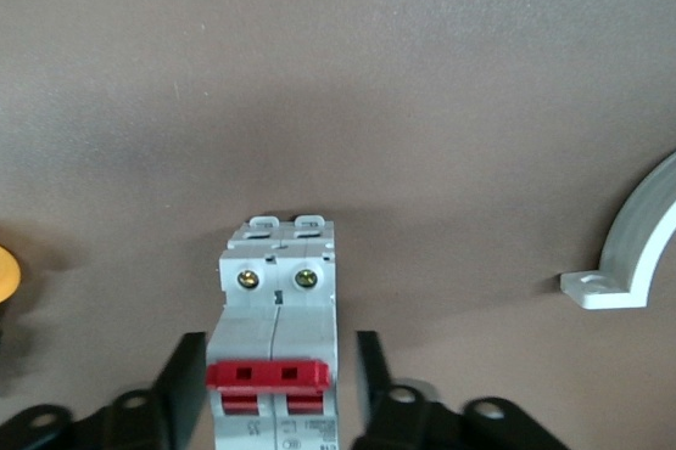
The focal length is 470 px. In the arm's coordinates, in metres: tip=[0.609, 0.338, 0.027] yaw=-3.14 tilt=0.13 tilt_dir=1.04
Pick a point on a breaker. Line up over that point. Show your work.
Breaker: pixel (278, 338)
Going straight down, the gripper lands at: (279, 354)
Offset right in the image ≈ 0.004 m
Offset up in the image ≈ 0.024 m
Image right, in the arm's axes = (cos(yaw), sin(yaw)) = (cos(-3.14), sin(-3.14)) = (-1.000, -0.002)
Image up, in the arm's axes = (-sin(yaw), cos(yaw)) = (0.002, -1.000)
Move = offset right × image right + offset up × image up = 0.004 × (-1.000, -0.002) + 0.024 × (0.002, -1.000) = (-0.004, -0.024) m
Target = tip + move = (0.609, 0.338) + (-0.004, -0.024) = (0.605, 0.314) m
Length of the move = √((-0.004)² + (-0.024)²) = 0.024 m
Already lined up (within 0.02 m)? 0.024 ≥ 0.02, so no
